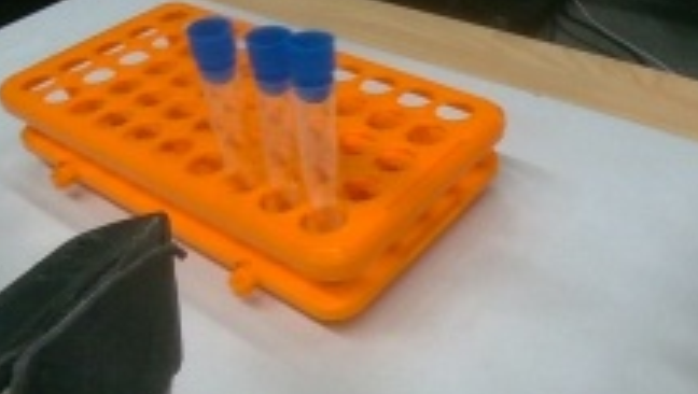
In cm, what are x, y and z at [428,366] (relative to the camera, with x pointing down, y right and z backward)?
(6.5, 3.1, -26.8)

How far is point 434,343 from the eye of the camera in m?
0.28

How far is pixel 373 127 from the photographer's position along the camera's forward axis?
0.32 metres

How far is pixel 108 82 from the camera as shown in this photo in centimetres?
37.4

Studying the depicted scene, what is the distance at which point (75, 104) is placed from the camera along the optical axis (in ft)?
1.19

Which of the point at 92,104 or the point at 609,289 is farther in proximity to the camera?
the point at 92,104

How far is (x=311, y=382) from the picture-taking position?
271 mm

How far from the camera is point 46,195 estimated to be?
15.27 inches

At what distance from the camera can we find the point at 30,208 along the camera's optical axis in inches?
15.00

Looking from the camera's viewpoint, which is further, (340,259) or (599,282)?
(599,282)

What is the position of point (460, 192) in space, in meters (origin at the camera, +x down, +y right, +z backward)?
(-0.002, 0.051, -0.316)

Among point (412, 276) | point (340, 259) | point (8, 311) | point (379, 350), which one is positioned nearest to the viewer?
point (8, 311)

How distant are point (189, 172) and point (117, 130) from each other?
0.174ft

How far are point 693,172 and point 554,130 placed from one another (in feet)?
0.25

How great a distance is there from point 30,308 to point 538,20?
6.025ft

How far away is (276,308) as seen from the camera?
30.3cm

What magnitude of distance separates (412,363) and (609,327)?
0.08 meters

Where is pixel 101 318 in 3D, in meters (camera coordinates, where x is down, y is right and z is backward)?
(0.012, -0.025, -0.074)

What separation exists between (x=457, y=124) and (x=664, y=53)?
1.57m

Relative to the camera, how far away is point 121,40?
1.356 feet

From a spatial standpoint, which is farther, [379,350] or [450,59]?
[450,59]

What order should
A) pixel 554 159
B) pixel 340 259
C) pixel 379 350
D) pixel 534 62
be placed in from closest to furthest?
pixel 340 259
pixel 379 350
pixel 554 159
pixel 534 62
